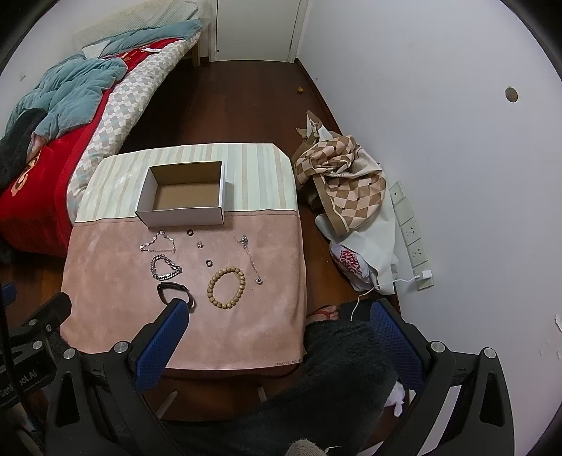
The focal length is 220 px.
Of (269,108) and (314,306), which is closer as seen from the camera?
(314,306)

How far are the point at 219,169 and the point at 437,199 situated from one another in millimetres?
670

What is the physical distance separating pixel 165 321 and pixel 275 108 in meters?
1.557

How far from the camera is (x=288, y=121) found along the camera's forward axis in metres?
1.271

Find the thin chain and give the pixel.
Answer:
(251, 258)

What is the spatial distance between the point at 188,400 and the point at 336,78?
188.4 centimetres

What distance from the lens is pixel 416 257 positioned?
27.15 inches

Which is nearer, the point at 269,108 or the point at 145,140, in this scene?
the point at 145,140

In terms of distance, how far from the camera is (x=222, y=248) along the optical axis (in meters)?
0.415

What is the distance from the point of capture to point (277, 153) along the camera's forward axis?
527 mm

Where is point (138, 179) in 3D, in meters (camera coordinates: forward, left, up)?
(0.450, 0.357, 0.150)

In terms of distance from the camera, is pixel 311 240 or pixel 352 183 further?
pixel 311 240

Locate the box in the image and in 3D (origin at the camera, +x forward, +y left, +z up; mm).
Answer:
(183, 215), at (384, 184, 45)

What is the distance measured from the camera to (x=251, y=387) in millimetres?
661

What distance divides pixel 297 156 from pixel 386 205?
17.90 inches

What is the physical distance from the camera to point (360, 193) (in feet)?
2.620

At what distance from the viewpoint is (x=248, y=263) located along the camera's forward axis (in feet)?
1.349

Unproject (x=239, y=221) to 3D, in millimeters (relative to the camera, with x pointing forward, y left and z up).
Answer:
(445, 82, 36)

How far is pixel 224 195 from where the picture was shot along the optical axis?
0.457m
